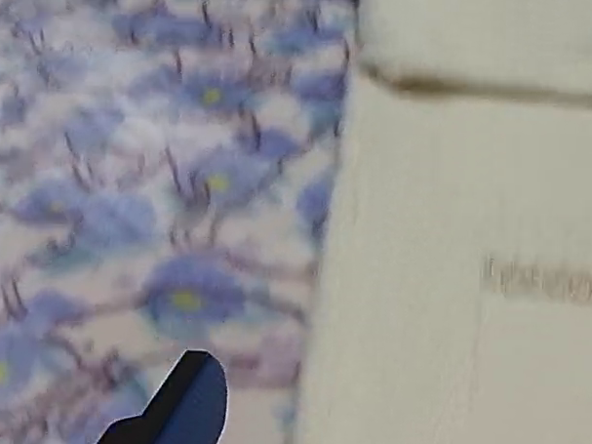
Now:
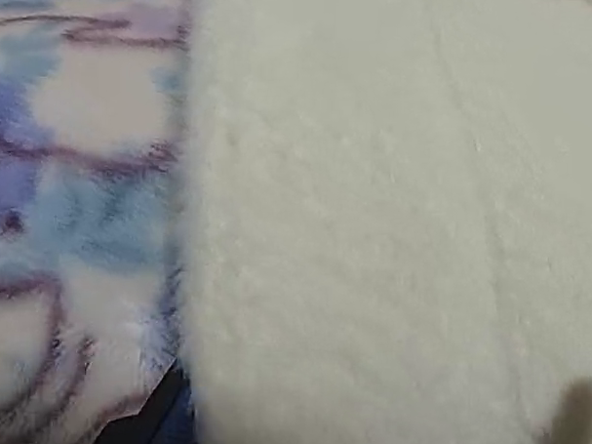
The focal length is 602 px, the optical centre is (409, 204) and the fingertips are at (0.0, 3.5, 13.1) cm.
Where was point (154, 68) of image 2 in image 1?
[276, 406]
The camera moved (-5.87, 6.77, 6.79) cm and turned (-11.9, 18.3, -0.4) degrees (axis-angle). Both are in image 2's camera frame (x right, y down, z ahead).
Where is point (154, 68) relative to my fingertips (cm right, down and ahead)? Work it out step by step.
Match in image 1: (276, 406)
Lens distortion: too large to triangulate
Depth ≈ 14.8 cm
Right of the camera ≈ -6.8 cm
Down from the camera ≈ -3.6 cm
Offset = (right, down, depth) − fingertips = (-6.8, -3.6, 14.8) − (0.0, 3.5, 13.1) = (-6.8, -7.1, 1.7) cm
Between the fingers? no
